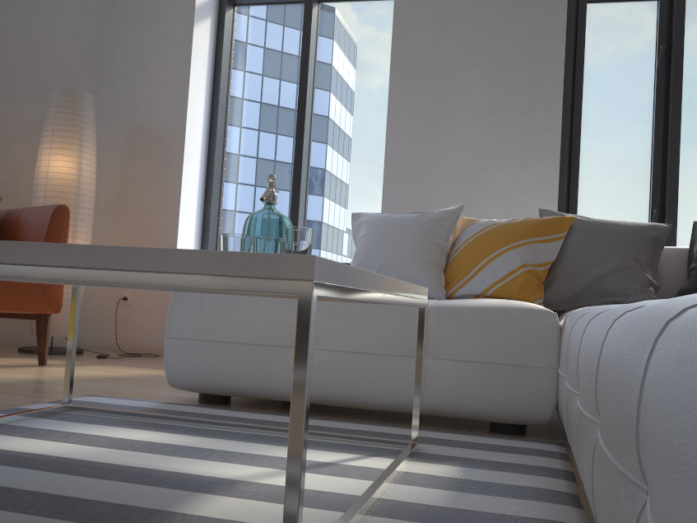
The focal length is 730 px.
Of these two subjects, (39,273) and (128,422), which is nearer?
(39,273)

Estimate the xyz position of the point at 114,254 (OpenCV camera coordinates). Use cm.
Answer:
(-32, -1, 100)

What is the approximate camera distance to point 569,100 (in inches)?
174

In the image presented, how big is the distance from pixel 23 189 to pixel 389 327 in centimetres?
316

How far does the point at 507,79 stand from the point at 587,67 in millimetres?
692

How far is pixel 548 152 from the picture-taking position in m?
4.11

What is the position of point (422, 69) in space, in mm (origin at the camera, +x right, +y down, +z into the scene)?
(437, -1131, 4313)

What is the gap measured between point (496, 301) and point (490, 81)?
217cm

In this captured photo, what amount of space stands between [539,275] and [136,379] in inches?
70.6

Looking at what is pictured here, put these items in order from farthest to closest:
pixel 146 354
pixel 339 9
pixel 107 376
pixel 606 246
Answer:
pixel 339 9 → pixel 146 354 → pixel 107 376 → pixel 606 246

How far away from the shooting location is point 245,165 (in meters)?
5.04

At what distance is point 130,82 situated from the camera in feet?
15.7

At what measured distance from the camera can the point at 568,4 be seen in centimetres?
448

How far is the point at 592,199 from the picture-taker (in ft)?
14.7

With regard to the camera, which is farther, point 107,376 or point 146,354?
point 146,354

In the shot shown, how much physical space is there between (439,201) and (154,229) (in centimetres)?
182

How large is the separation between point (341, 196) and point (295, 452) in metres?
3.99

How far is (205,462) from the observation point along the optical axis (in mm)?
1633

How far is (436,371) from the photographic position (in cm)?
234

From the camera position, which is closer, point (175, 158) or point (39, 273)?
point (39, 273)

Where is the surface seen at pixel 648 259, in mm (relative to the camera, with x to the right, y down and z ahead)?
(1195, -10, 2915)

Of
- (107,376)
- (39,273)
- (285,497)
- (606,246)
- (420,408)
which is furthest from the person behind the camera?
(107,376)

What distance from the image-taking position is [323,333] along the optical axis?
2432mm
